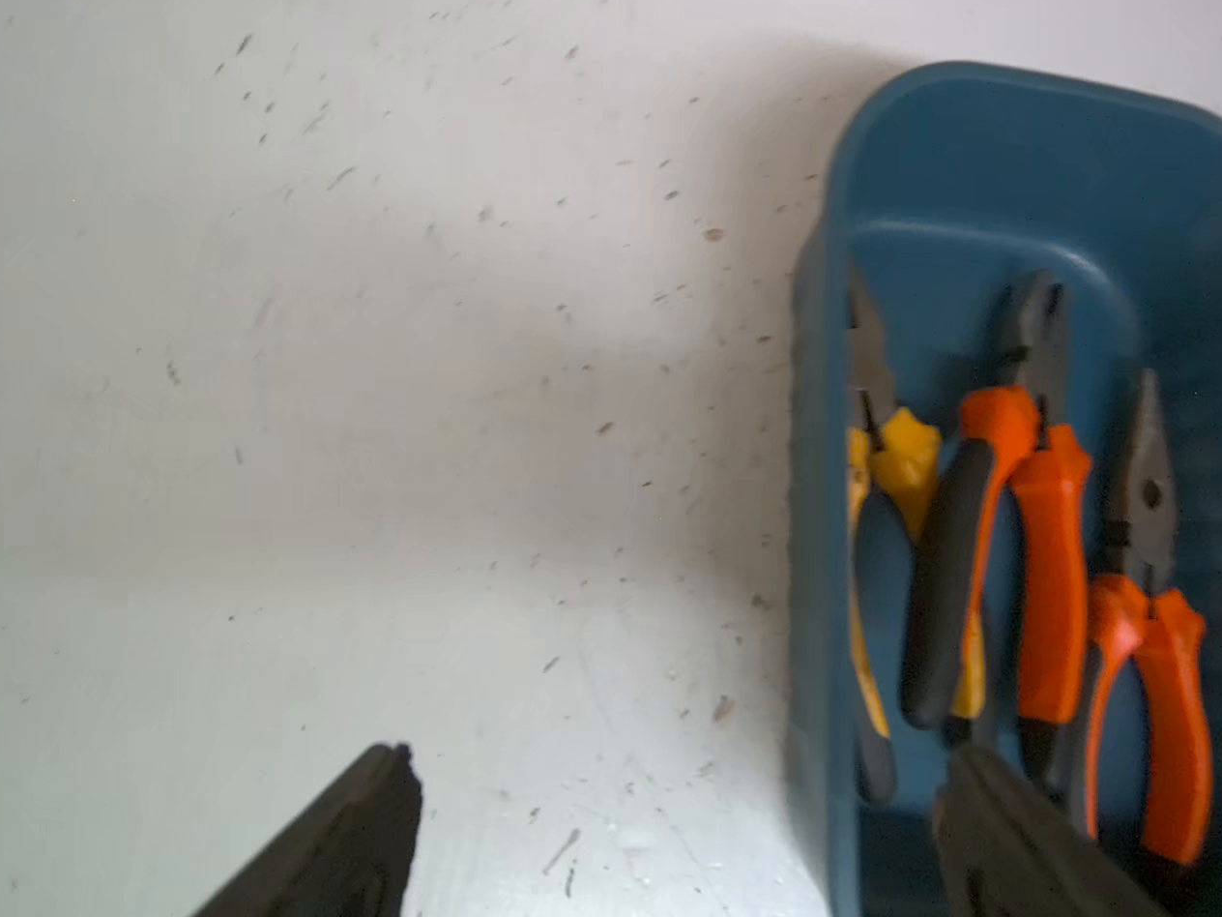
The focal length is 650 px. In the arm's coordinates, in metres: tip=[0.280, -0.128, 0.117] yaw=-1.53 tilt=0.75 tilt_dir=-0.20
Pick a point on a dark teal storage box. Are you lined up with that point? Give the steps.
Dark teal storage box: pixel (997, 174)
Where the gripper would land if it went straight down: (605, 680)
Error right in the image ≈ 0.127 m
Error up in the image ≈ 0.154 m
Image right, in the arm's axes = (cos(yaw), sin(yaw)) = (cos(-1.53), sin(-1.53)) = (0.041, -0.999)
Image up, in the arm's axes = (-sin(yaw), cos(yaw)) = (0.999, 0.041)
Move = error right * image right + error up * image up = 0.127 * (0.041, -0.999) + 0.154 * (0.999, 0.041) = (0.159, -0.121) m
Goal = tip + move = (0.280, -0.128) + (0.159, -0.121) = (0.439, -0.249) m
Distance to move = sqrt(0.159^2 + (-0.121)^2) = 0.200 m
Lined up (within 0.02 m)? 0.200 >= 0.02, so no
